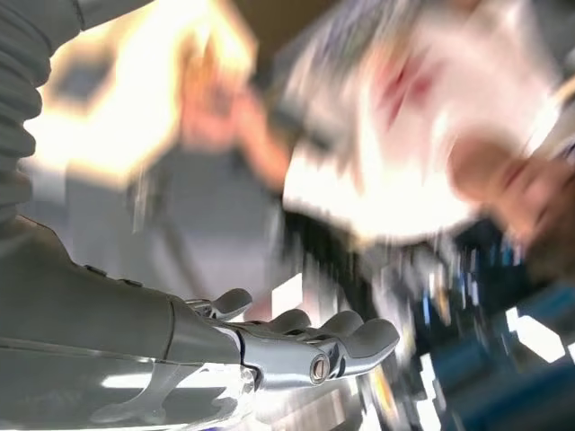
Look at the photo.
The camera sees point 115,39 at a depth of 0.445 meters.
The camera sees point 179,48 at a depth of 0.507 meters.
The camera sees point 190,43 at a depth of 0.510 meters.
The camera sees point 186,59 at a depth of 0.525 meters.
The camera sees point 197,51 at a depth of 0.527 meters.
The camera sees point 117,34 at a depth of 0.441 meters.
